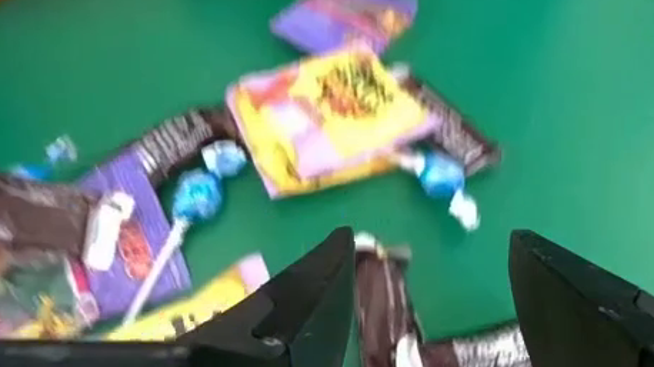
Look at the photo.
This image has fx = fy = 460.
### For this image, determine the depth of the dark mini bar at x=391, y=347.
Approx. 179 millimetres.

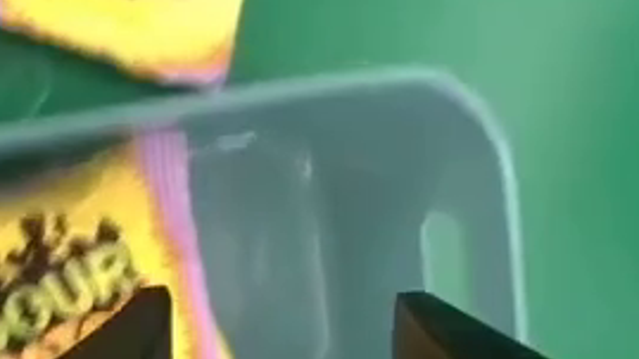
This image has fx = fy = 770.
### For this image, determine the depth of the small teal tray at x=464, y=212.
Approx. 186 millimetres.

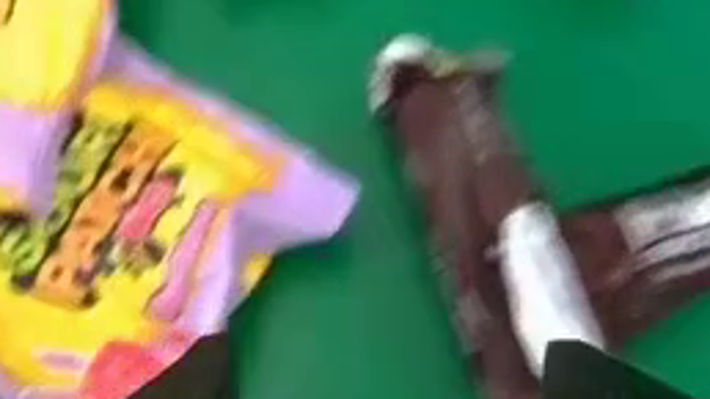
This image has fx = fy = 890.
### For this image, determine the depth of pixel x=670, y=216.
Approx. 167 millimetres.

